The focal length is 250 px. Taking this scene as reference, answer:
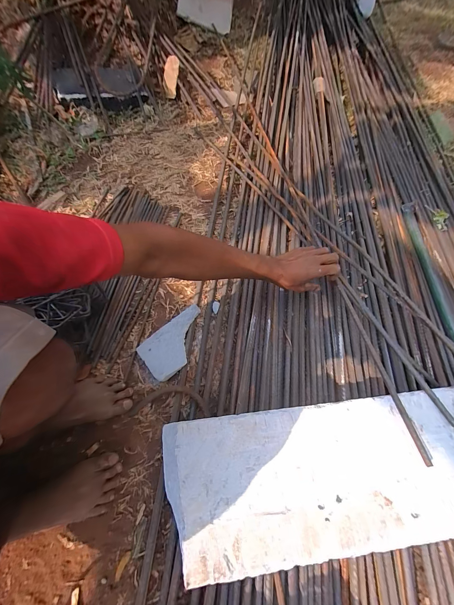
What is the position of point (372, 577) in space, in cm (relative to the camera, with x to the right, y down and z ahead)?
(23.9, 45.1, 41.3)

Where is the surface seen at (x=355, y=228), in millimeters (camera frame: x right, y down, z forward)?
(392, -226, 766)

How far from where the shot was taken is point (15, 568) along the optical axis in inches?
17.23

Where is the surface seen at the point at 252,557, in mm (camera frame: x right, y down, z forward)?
(35, 344, 339)

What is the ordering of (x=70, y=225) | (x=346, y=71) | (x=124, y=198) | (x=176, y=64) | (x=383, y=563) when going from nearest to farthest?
(x=70, y=225)
(x=383, y=563)
(x=124, y=198)
(x=176, y=64)
(x=346, y=71)

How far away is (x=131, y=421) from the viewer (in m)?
0.54

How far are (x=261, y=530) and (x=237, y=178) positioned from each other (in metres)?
0.91

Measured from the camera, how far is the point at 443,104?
1.25m

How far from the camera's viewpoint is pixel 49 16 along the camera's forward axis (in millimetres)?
1233

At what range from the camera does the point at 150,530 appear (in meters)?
0.46

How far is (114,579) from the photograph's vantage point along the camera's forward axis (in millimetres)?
437

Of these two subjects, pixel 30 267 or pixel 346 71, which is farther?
pixel 346 71

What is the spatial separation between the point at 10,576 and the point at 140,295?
1.848ft

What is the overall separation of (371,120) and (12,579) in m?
1.70

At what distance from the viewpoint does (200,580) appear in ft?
1.08

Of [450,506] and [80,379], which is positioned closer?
[450,506]

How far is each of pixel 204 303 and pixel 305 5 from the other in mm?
2290

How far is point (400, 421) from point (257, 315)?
13.24 inches

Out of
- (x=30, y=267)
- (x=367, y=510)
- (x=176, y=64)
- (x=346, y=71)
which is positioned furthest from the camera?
(x=346, y=71)

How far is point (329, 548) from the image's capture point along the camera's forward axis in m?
0.35

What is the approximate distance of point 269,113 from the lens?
3.452 ft

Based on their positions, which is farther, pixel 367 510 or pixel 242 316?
pixel 242 316

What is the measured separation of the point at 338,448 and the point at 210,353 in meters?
0.31
